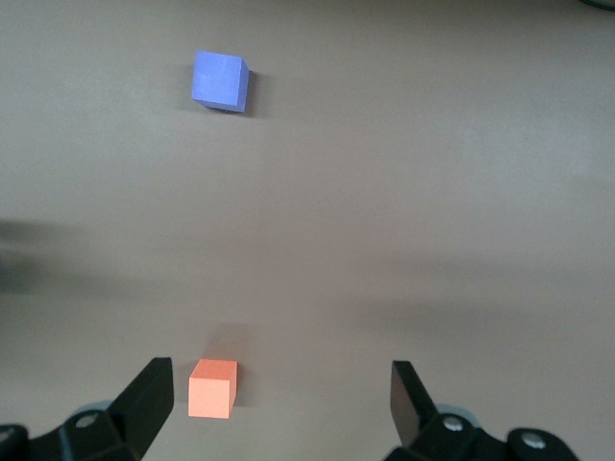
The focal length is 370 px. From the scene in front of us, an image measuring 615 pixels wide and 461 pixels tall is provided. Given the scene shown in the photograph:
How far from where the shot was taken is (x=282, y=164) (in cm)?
54.9

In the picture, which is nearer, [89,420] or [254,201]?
[89,420]

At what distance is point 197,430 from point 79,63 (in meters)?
0.598

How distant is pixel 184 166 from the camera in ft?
1.795

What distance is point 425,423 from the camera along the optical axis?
0.112 m

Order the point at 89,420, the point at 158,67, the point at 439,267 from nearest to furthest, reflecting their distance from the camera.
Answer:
the point at 89,420
the point at 158,67
the point at 439,267

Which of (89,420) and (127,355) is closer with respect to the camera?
(89,420)

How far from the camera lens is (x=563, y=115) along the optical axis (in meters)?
0.543

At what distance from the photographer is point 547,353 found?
0.607 meters

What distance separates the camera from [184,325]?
1.933 feet

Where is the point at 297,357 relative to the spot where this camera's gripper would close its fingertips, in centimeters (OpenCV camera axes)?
(-1.0, 14.4, 43.7)

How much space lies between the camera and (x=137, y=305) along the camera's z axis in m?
0.583

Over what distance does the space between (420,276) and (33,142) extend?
612 millimetres

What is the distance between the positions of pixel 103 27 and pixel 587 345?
886 mm

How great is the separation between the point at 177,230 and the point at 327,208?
22.9 cm

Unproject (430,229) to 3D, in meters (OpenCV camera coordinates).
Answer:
(0.185, -0.005, 0.569)

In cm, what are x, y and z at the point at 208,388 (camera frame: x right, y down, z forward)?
(-15.0, 23.1, 54.5)

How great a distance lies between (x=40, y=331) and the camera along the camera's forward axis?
23.13 inches

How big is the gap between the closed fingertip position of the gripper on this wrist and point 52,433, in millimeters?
86

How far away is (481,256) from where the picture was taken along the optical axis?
0.577 m

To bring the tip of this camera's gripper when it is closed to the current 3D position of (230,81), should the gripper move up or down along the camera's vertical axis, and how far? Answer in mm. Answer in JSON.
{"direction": "up", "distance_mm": 253}

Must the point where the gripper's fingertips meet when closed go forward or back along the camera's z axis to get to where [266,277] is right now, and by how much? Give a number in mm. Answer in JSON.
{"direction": "forward", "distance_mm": 414}

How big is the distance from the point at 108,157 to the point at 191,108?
5.70 inches

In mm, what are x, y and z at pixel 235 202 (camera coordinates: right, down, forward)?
(-111, -45, 557)

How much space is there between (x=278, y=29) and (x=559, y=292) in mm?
589

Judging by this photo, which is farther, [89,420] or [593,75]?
[593,75]

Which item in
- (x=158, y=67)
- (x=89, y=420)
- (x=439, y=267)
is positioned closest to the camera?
(x=89, y=420)
